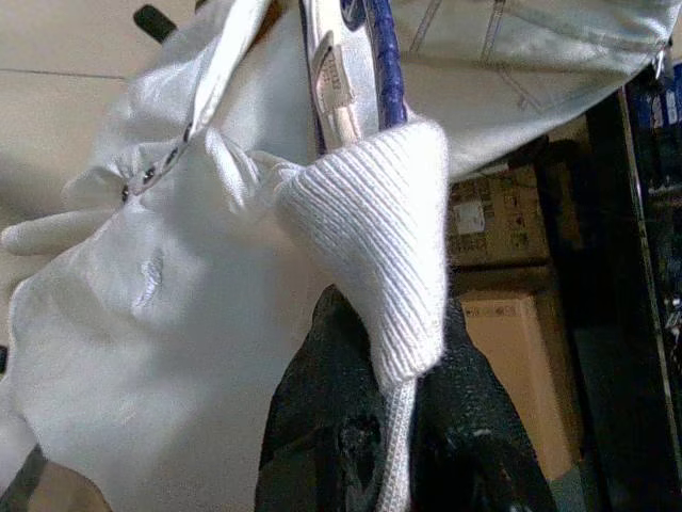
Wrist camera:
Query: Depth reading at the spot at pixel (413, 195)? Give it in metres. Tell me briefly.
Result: Estimated at 0.061 m.
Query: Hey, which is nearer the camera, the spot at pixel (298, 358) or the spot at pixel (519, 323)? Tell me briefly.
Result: The spot at pixel (298, 358) is the nearer one.
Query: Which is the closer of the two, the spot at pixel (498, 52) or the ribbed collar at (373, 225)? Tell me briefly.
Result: The ribbed collar at (373, 225) is closer.
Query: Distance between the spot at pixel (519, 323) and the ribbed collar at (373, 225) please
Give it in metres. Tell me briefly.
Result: approx 1.071 m
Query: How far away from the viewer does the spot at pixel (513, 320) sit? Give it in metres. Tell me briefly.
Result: 1.038 m or so.
